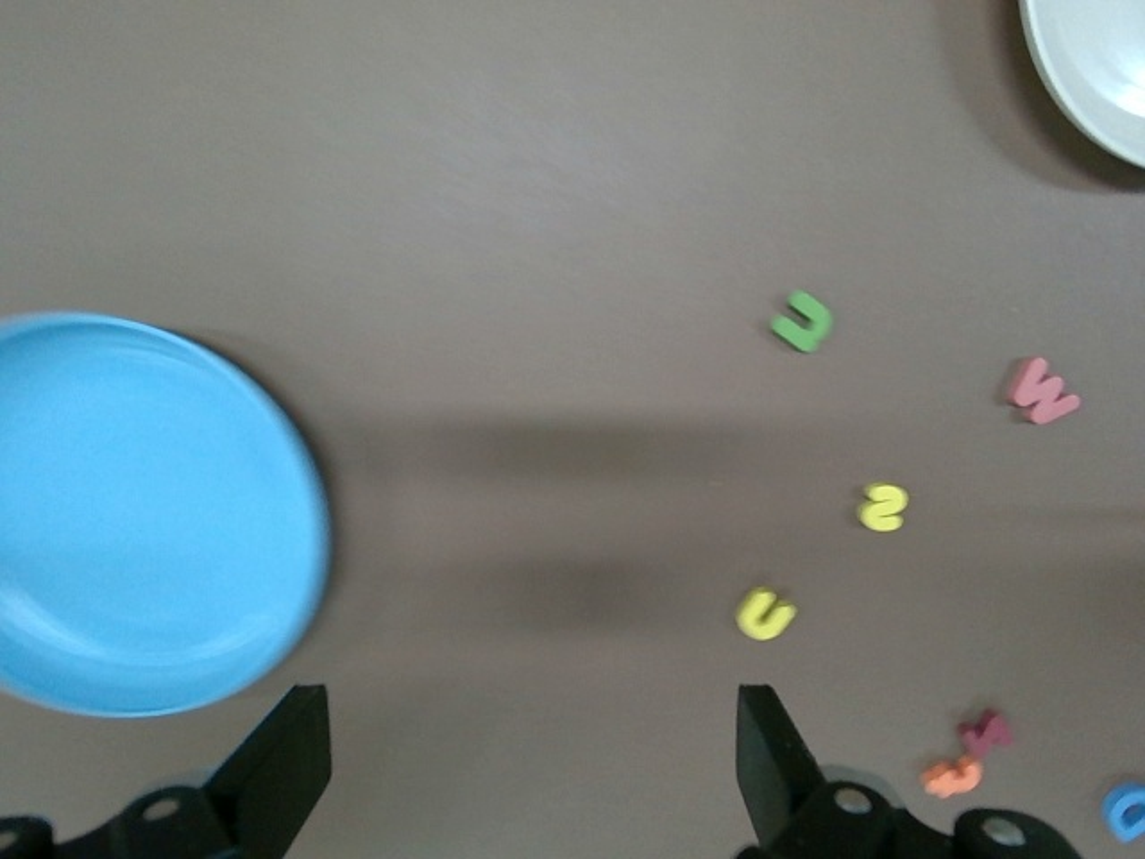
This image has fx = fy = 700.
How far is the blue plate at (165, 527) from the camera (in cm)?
34.5
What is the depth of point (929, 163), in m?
0.33
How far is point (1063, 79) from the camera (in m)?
0.31
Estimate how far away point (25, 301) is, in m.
0.32
